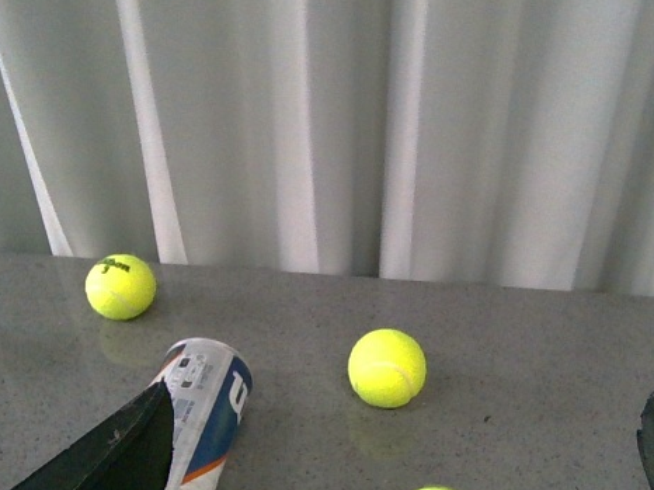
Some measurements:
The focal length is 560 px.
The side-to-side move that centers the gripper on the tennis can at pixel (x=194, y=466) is 111 millimetres to the left.
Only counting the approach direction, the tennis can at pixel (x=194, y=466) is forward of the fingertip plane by 176 millimetres.
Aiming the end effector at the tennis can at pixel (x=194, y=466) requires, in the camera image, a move down.
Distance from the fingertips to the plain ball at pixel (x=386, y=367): 358 millimetres.
